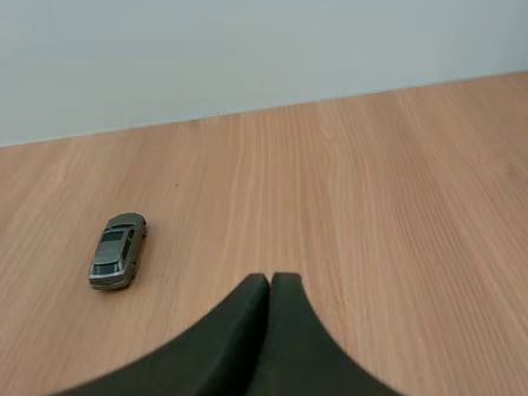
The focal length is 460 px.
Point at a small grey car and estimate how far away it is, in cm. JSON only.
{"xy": [113, 269], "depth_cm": 28.9}
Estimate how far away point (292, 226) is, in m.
0.33
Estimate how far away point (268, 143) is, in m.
0.43
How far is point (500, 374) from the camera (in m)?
0.22
